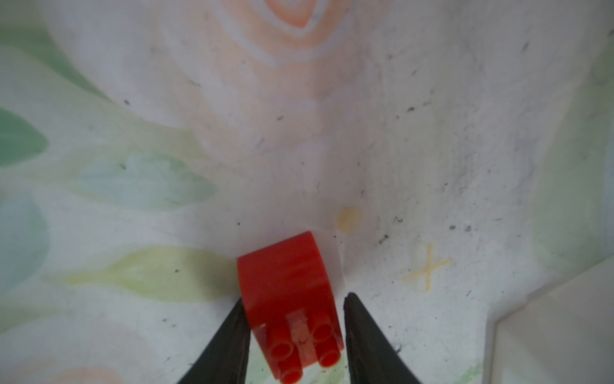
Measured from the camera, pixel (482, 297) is 5.7 inches away.
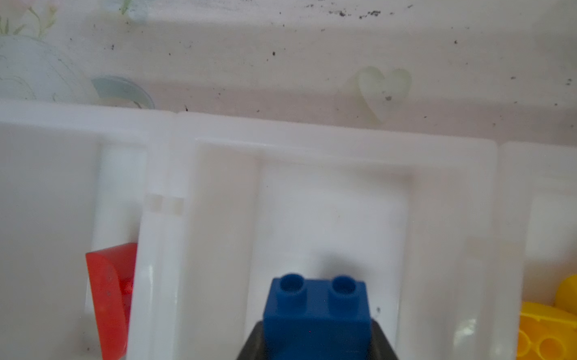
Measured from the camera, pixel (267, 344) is 3.2 inches away.
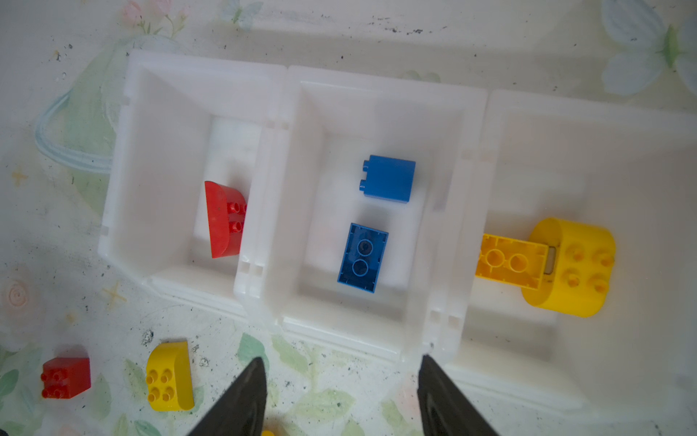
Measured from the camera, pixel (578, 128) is 5.3 inches away.
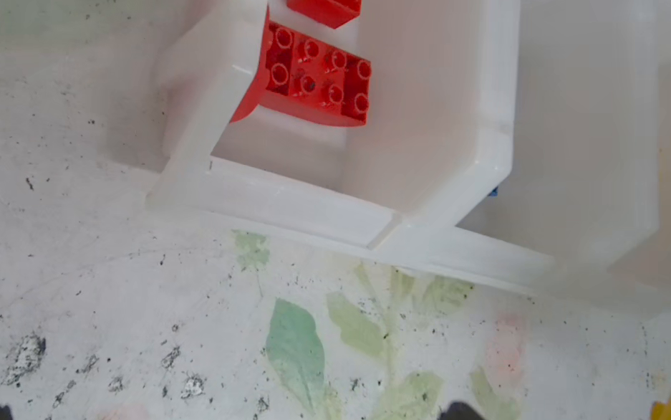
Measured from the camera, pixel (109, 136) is 7.2 inches away.
